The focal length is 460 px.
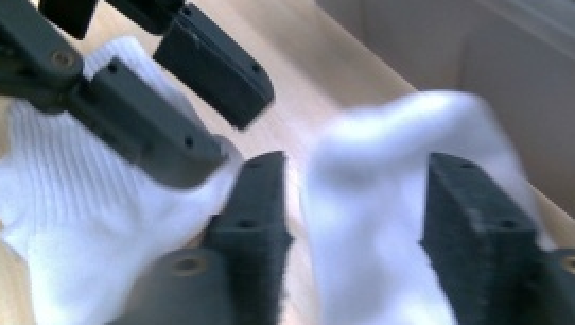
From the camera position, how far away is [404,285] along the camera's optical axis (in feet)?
0.502

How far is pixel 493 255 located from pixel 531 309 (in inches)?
0.40

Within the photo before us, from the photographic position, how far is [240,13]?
0.255 meters

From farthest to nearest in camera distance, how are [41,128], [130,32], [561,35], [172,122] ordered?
[130,32], [41,128], [172,122], [561,35]

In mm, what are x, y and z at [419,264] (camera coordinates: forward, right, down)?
(154, 45, 34)

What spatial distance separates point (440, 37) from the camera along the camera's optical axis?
0.158 m

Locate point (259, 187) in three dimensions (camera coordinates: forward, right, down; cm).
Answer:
(8.2, -0.5, 0.4)

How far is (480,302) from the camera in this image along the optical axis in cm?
6.9

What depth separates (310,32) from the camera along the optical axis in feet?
0.768

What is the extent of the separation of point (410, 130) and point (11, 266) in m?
0.166

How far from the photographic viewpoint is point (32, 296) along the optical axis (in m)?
0.179

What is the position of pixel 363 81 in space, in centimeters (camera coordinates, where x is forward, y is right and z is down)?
(20.8, 3.5, -3.7)

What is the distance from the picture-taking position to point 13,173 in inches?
8.55

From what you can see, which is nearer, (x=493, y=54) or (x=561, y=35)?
(x=561, y=35)

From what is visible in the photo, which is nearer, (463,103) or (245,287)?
(245,287)

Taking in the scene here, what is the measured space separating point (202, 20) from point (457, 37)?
3.23 inches

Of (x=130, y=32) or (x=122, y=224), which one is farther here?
(x=130, y=32)

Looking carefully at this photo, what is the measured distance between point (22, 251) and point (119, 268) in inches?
1.80

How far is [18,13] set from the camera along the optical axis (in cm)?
10.6

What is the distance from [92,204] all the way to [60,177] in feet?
0.083

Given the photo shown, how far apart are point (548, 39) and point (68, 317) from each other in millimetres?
178

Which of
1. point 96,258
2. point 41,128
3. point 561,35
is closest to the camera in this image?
point 561,35

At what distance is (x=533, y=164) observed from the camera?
154mm
